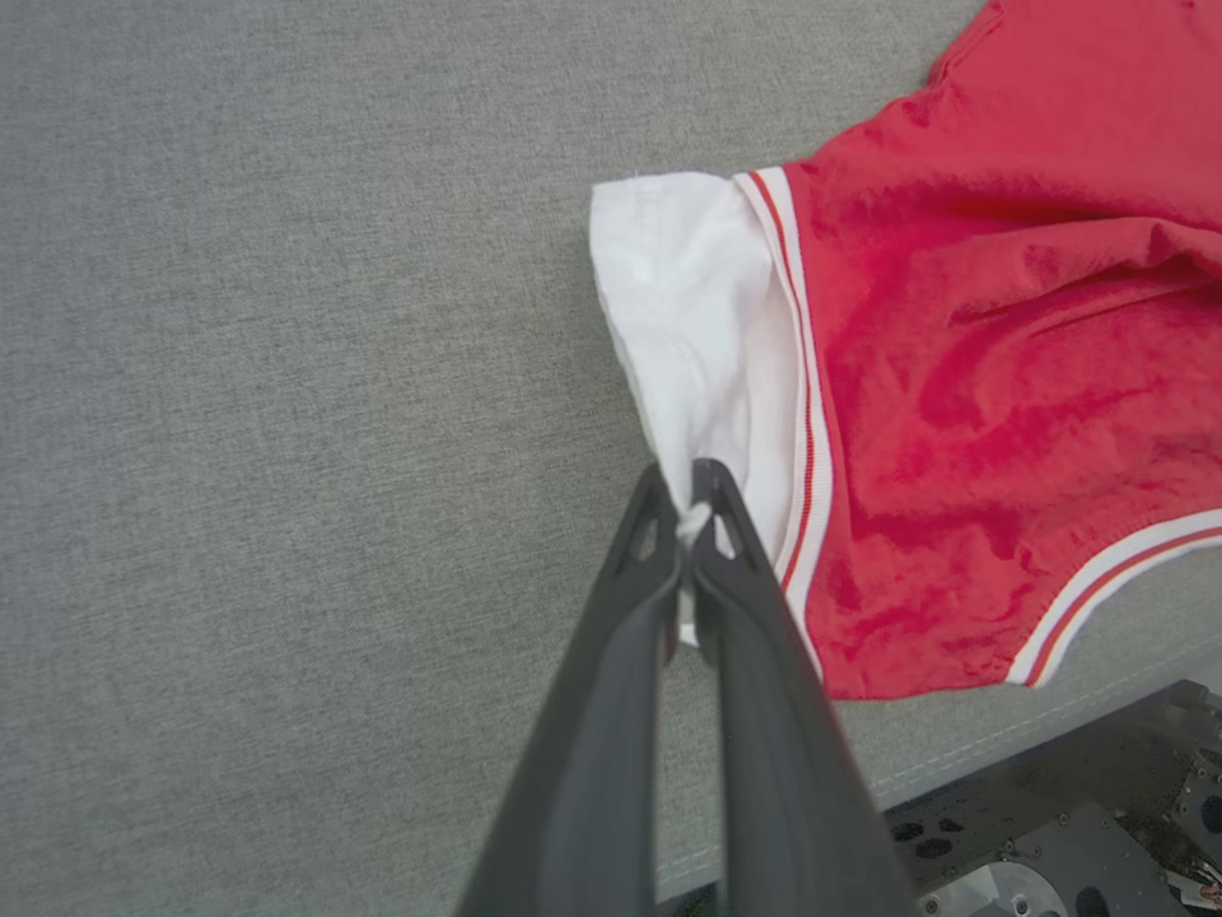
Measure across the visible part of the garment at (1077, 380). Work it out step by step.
Real size ≈ 20.1 cm
Opposite edges: (931, 71), (1164, 562)
Size in pixels = √((1164 − 931)² + (562 − 71)²) = 543 px
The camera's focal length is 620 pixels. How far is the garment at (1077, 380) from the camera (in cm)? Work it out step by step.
Distance = focal length × real size ÷ size in pixels = 620 × 20.1 ÷ 543 = 23.0 cm
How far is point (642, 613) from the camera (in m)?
0.073
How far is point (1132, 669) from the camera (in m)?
0.225
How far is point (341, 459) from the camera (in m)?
0.173
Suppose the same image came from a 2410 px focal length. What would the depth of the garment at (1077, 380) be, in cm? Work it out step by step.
Distance = focal length × real size ÷ size in pixels = 2410 × 20.1 ÷ 543 = 89.2 cm
